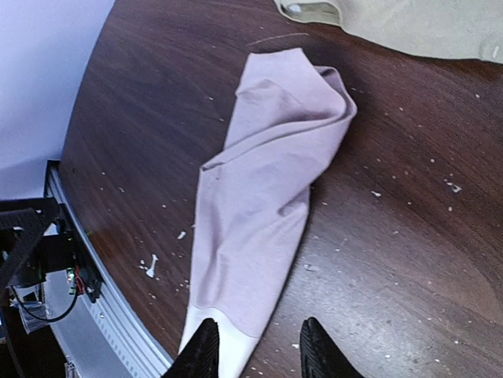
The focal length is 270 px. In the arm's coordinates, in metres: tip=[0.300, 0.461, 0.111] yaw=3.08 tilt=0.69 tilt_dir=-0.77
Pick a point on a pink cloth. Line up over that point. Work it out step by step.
Pink cloth: at (294, 110)
Spot straight below the gripper: (332, 268)
Offset right in the image ~ -0.014 m
Offset up in the image ~ 0.104 m
Image right, in the arm's axes = (cos(yaw), sin(yaw)) = (cos(3.08), sin(3.08)) = (-0.998, 0.062)
Image up, in the arm's axes = (-sin(yaw), cos(yaw)) = (-0.062, -0.998)
Move = offset right * image right + offset up * image up = -0.014 * (-0.998, 0.062) + 0.104 * (-0.062, -0.998) = (0.008, -0.105) m
Target = tip + move = (0.300, 0.461) + (0.008, -0.105) = (0.308, 0.356) m
Distance to move = sqrt(0.008**2 + (-0.105)**2) = 0.105 m
Already lined up (within 0.02 m)? 0.105 >= 0.02, so no
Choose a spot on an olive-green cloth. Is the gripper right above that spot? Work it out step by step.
Olive-green cloth: at (448, 29)
Spot straight below the gripper: (332, 268)
Offset right in the image ~ 0.093 m
Offset up in the image ~ 0.153 m
Image right, in the arm's axes = (cos(yaw), sin(yaw)) = (cos(3.08), sin(3.08)) = (-0.998, 0.062)
Image up, in the arm's axes = (-sin(yaw), cos(yaw)) = (-0.062, -0.998)
Move = offset right * image right + offset up * image up = 0.093 * (-0.998, 0.062) + 0.153 * (-0.062, -0.998) = (-0.102, -0.147) m
Target = tip + move = (0.300, 0.461) + (-0.102, -0.147) = (0.198, 0.314) m
Distance to move = sqrt((-0.102)**2 + (-0.147)**2) = 0.179 m
Lined up (within 0.02 m)? 0.179 >= 0.02, so no
